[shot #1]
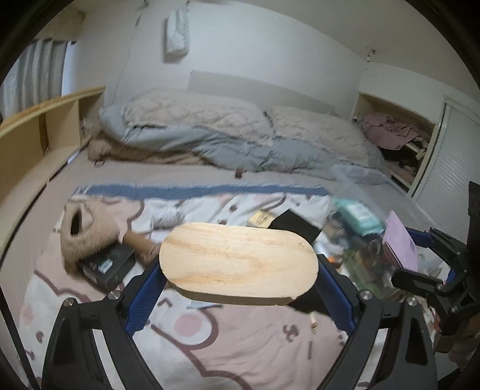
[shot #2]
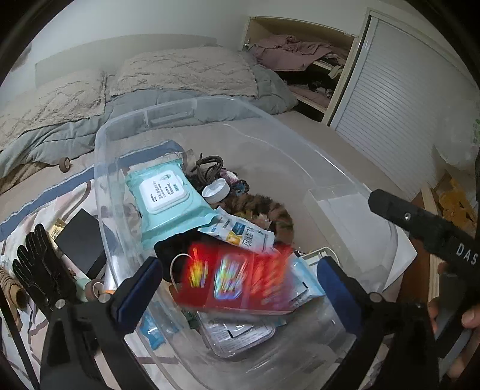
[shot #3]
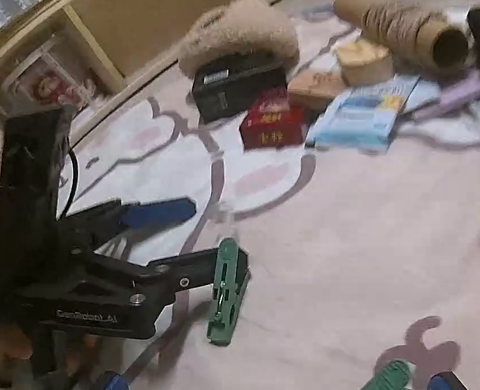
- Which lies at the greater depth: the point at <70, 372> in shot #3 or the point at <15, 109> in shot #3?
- the point at <15, 109> in shot #3
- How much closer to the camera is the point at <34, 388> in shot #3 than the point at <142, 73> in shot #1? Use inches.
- 23.5 inches
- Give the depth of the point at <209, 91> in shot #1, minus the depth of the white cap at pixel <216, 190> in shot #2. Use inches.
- 26.3 inches
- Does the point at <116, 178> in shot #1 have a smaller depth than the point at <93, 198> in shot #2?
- no
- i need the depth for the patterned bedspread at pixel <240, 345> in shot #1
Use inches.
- 9.3 inches
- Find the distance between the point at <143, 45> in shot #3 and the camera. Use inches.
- 36.3 inches
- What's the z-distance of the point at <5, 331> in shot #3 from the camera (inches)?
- 5.8 inches
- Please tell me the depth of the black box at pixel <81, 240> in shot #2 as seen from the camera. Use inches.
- 9.0 inches
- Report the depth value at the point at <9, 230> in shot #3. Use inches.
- 5.5 inches
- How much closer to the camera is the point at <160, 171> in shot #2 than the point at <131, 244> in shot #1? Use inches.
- 2.3 inches
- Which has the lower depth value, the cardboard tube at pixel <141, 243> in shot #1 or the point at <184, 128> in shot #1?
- the cardboard tube at pixel <141, 243> in shot #1
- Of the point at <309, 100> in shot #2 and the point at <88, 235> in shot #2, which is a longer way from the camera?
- the point at <309, 100> in shot #2
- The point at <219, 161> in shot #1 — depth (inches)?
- 29.4 inches
